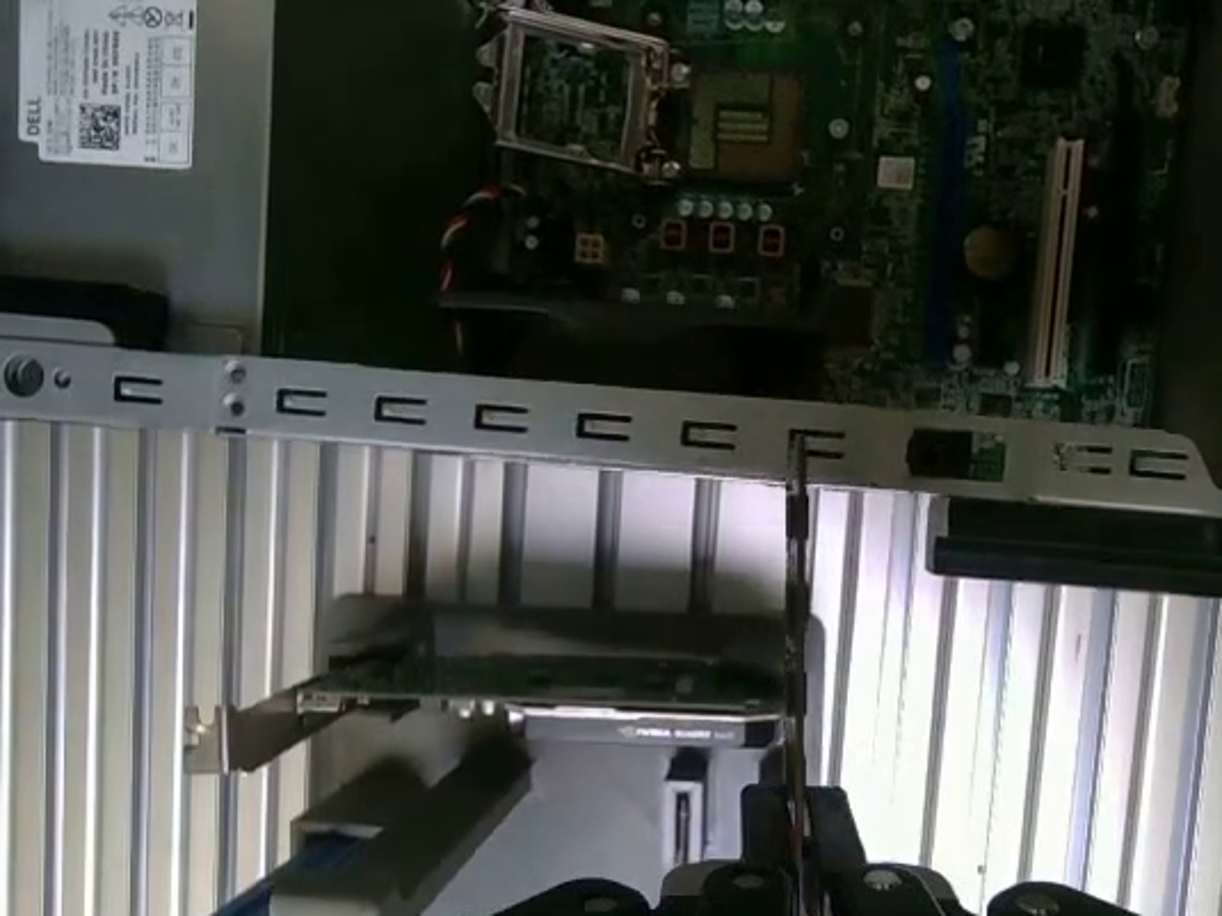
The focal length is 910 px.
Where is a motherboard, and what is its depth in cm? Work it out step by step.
Pixel: (905, 177)
Opposite edges: (495, 148), (1169, 204)
Size in the image = sqrt((1169 - 495)^2 + (204 - 148)^2) = 676 px
Actual size: about 24.6 cm
Distance = focal length * actual size / size in the image = 910 * 24.6 / 676 = 33.1 cm
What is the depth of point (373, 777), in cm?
36.9
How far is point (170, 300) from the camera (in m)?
0.21
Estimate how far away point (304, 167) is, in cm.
22.1
